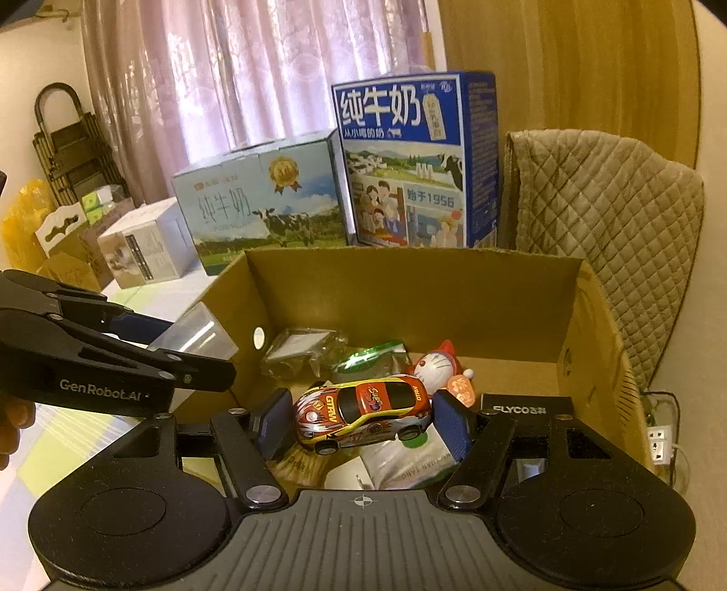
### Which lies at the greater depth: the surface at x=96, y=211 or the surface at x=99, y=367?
the surface at x=96, y=211

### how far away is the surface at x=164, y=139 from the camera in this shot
roughly 1358 mm

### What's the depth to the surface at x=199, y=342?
roughly 181 mm

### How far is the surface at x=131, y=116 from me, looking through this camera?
roughly 1288 mm

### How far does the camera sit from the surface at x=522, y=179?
roughly 433 mm

